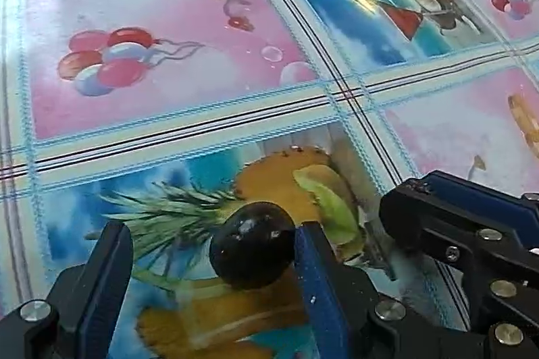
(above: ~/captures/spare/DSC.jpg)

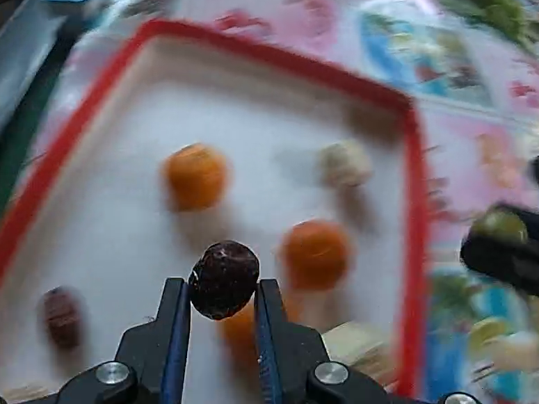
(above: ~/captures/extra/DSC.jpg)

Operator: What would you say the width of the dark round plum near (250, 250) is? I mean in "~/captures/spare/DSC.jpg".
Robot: about 1 inch
